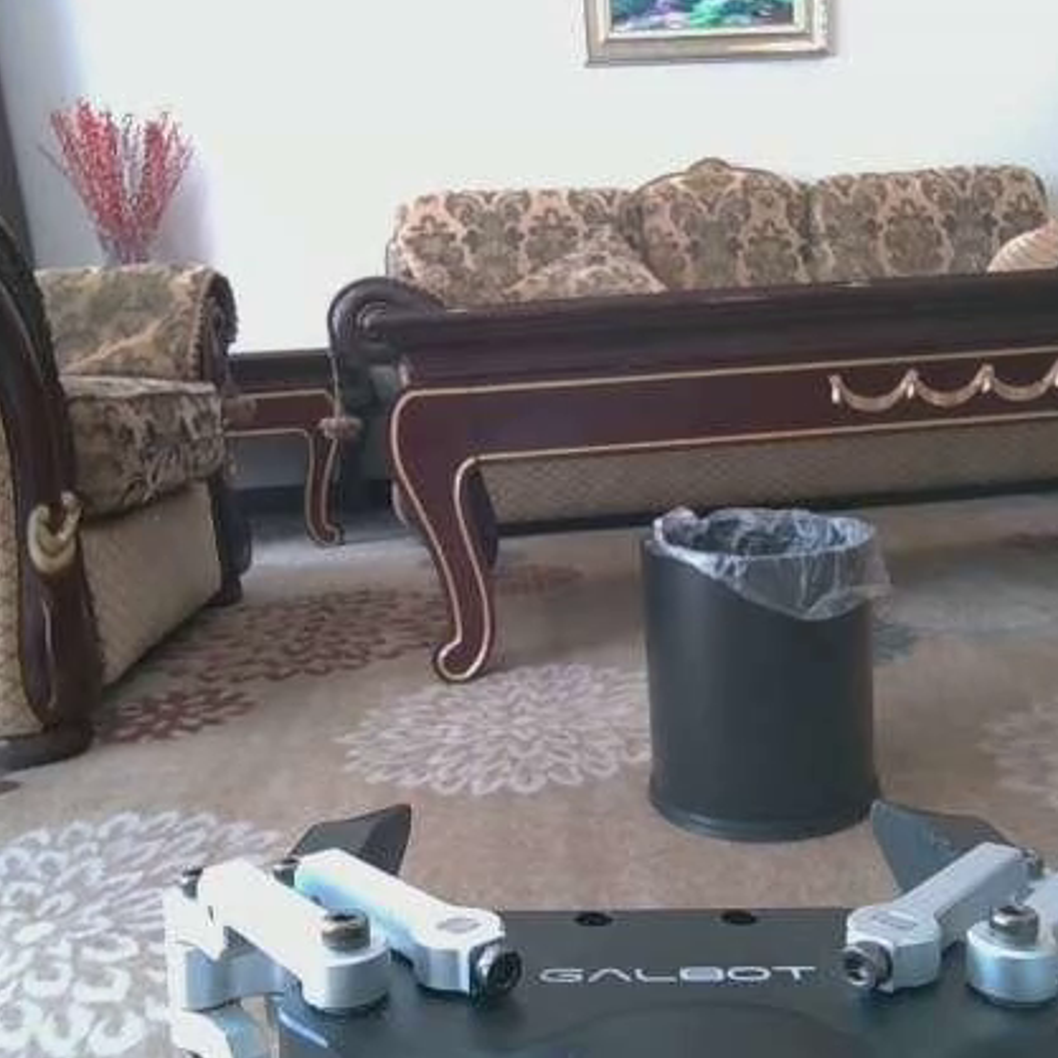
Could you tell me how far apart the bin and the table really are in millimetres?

about 690mm

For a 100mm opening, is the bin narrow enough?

no

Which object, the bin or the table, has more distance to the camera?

the table

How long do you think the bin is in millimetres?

about 318mm

